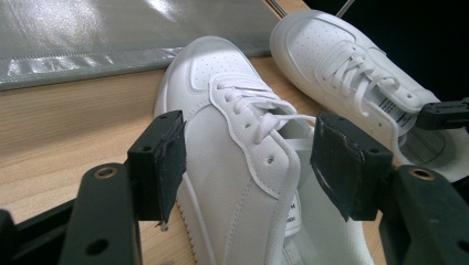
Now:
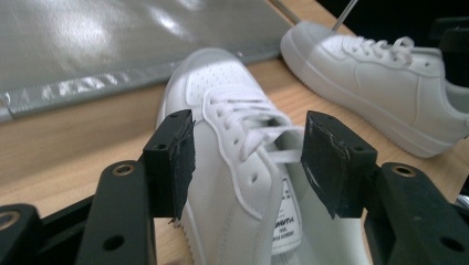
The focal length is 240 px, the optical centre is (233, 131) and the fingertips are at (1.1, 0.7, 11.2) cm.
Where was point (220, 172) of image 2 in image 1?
[230, 155]
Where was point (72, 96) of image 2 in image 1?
[66, 72]
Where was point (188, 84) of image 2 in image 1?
[193, 69]
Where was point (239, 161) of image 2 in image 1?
[253, 144]
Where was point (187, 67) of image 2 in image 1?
[191, 53]
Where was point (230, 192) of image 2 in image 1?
[243, 173]
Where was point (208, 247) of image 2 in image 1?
[214, 229]
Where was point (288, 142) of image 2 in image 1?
[294, 132]
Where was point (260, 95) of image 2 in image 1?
[264, 85]
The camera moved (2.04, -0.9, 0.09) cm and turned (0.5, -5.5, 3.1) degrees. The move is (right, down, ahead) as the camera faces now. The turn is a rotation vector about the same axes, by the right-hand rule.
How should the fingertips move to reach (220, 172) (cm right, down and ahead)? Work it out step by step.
In image 1: (230, 155)
Lens distortion: small
Without the rotation = (230, 155) rotated by (-0.5, 5.5, -3.1) degrees = (254, 157)
Disparity in x = 254 - 220 = 34 px
Pixels from centre = 254 - 233 = 21 px
Depth = (focal length * move right - pixels from centre * move ahead) / disparity = (240 * 2.04 - 21 * 0.09) / 34 = (489.6 - 1.89) / 34 = 487.71 / 34 = 14.3 cm
Right of the camera = (x - centre x) * depth / focal length = (220 - 233) * 14.3 / 240 = -0.8 cm
Down from the camera = (y - centre y) * depth / focal length = (172 - 131) * 14.3 / 240 = 2.4 cm
From the fingertips = (right, down, depth) - fingertips = (-0.8, 2.4, 14.3) - (1.1, 0.7, 11.2) = (-1.9, 1.7, 3.1) cm
Would the fingertips close on that exact spot? no
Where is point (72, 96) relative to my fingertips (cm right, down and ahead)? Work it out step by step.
In image 1: (66, 72)
Lens distortion: small
Without the rotation = (66, 72) rotated by (-0.5, 5.5, -3.1) degrees = (96, 86)
Disparity in x = 96 - 72 = 24 px
Pixels from centre = 96 - 233 = -137 px
Depth = (focal length * move right - pixels from centre * move ahead) / disparity = (240 * 2.04 - (-137) * 0.09) / 24 = (489.6 - (-12.33)) / 24 = 501.93 / 24 = 20.9 cm
Right of the camera = (x - centre x) * depth / focal length = (72 - 233) * 20.9 / 240 = -14.0 cm
Down from the camera = (y - centre y) * depth / focal length = (96 - 131) * 20.9 / 240 = -3.0 cm
From the fingertips = (right, down, depth) - fingertips = (-14.0, -3.0, 20.9) - (1.1, 0.7, 11.2) = (-15.1, -3.7, 9.7) cm
Would the fingertips close on that exact spot? no
